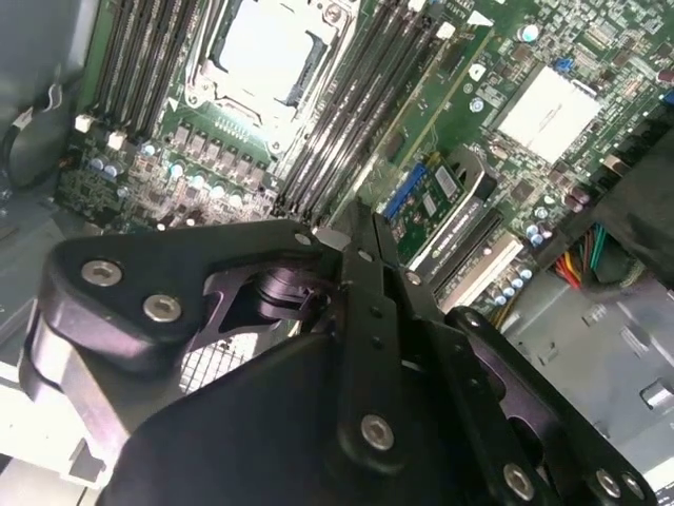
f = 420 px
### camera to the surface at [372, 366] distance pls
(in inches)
3.1 inches

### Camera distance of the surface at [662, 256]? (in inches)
7.9 inches

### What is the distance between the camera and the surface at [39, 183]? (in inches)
10.1 inches

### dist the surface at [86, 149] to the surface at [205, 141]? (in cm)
8.1 centimetres

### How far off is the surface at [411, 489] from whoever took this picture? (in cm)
6.4 centimetres

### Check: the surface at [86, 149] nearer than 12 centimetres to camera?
No

